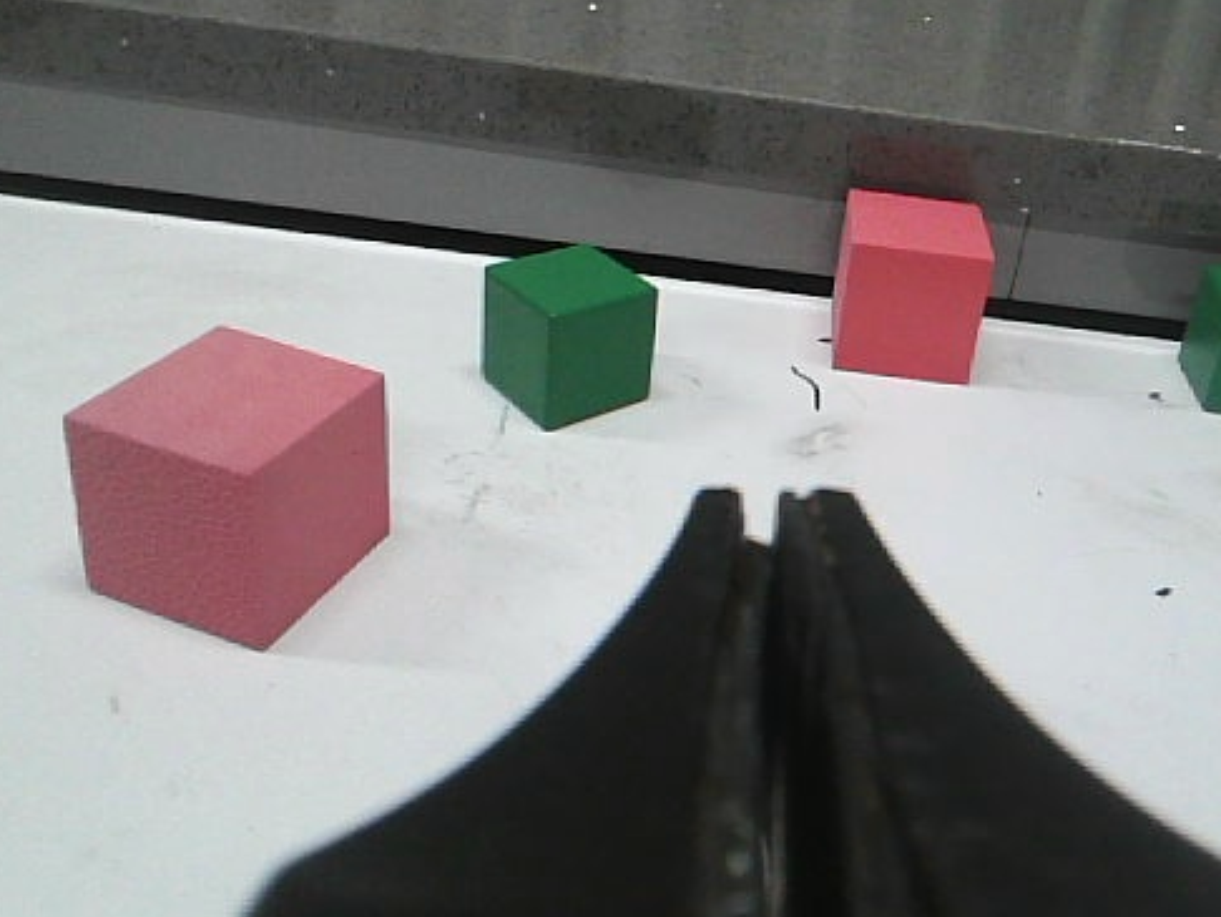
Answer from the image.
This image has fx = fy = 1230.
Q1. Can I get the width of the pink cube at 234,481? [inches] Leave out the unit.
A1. 4

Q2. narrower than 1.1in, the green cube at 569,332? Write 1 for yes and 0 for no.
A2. 0

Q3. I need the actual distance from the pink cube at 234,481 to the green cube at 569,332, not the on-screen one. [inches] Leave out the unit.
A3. 6

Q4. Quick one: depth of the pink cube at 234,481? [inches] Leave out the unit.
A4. 12

